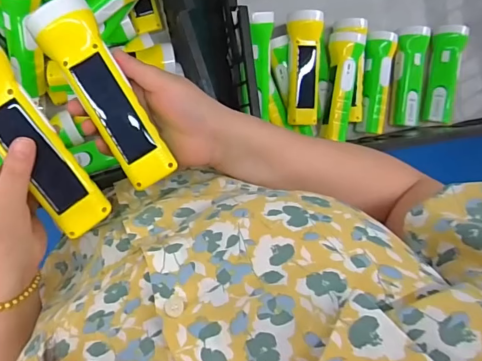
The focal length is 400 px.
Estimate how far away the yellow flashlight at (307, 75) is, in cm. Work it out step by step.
Opposite edges: (305, 9), (306, 126)
Physical size ≈ 18.2 cm
Size in pixels = √((306 − 305)² + (126 − 9)²) = 117 px
Distance = focal length × physical size ÷ size in pixels = 400 × 18.2 ÷ 117 = 62.2 cm
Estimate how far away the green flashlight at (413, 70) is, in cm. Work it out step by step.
Opposite edges: (415, 26), (402, 127)
Physical size ≈ 18.2 cm
Size in pixels = √((415 − 402)² + (127 − 26)²) = 102 px
Distance = focal length × physical size ÷ size in pixels = 400 × 18.2 ÷ 102 = 71.4 cm
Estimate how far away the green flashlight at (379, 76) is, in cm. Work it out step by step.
Opposite edges: (383, 31), (368, 134)
Physical size ≈ 18.3 cm
Size in pixels = √((383 − 368)² + (134 − 31)²) = 104 px
Distance = focal length × physical size ÷ size in pixels = 400 × 18.3 ÷ 104 = 70.4 cm
